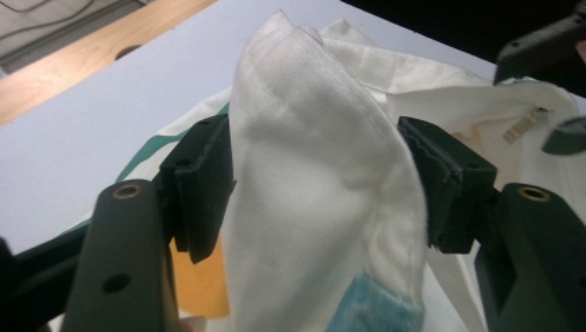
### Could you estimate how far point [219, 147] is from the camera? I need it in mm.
93 millimeters

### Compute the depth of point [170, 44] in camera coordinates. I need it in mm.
361 millimeters

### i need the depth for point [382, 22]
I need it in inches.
16.0 inches

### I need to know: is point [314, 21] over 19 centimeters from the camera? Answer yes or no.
Yes

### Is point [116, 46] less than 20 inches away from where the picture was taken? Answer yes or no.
Yes

